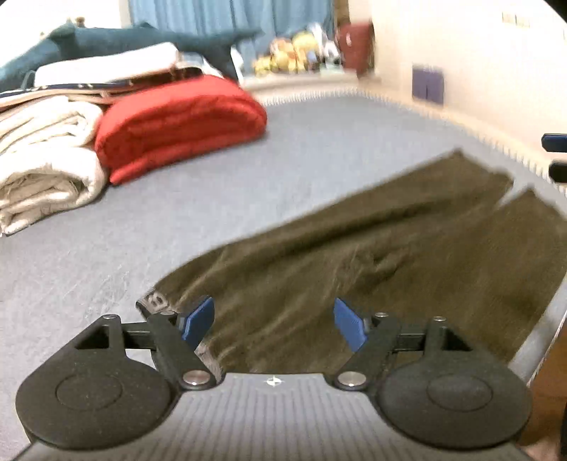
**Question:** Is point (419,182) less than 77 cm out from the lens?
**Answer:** Yes.

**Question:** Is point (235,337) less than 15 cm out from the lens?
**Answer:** No.

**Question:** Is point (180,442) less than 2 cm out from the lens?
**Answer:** No.

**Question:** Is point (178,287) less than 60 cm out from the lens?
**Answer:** Yes.

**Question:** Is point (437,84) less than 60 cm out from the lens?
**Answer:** No.

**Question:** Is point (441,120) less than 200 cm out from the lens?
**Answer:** Yes.

